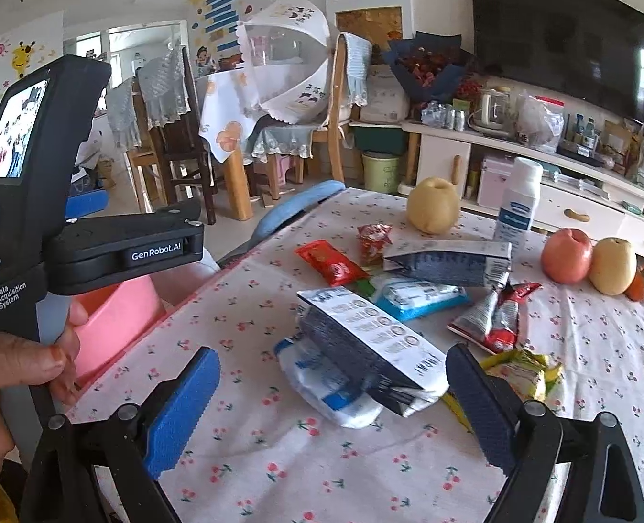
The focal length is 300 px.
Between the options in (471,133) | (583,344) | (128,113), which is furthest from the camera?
(128,113)

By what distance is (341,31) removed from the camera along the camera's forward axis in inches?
53.88

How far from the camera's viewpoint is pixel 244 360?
0.812 feet

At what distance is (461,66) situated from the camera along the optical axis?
3.456 feet

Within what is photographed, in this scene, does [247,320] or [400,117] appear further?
[400,117]

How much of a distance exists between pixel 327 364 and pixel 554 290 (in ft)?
0.98

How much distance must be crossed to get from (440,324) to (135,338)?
0.33 m

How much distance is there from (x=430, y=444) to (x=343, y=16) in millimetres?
1957

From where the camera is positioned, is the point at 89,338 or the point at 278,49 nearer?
the point at 89,338

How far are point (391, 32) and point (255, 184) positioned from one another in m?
1.23

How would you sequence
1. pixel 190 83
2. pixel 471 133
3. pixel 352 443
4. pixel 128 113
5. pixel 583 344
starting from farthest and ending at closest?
pixel 128 113 > pixel 471 133 > pixel 190 83 > pixel 583 344 > pixel 352 443

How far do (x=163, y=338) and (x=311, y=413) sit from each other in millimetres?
176

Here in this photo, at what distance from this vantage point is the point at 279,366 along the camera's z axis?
241 mm

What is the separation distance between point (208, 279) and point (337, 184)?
12.33 inches

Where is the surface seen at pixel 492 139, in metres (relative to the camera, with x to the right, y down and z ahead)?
(0.746, -0.549, 1.067)

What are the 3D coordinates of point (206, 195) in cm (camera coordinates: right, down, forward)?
(-60.2, -34.6, 143.0)

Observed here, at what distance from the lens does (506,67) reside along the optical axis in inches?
39.85

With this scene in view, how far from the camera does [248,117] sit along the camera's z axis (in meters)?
1.22

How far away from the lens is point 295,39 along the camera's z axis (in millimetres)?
1089

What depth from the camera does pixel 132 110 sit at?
3.947 feet

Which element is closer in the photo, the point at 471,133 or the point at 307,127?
the point at 471,133

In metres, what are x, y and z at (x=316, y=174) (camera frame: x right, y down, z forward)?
(-0.042, -0.595, 1.952)

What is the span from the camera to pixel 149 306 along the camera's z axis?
1.011 ft
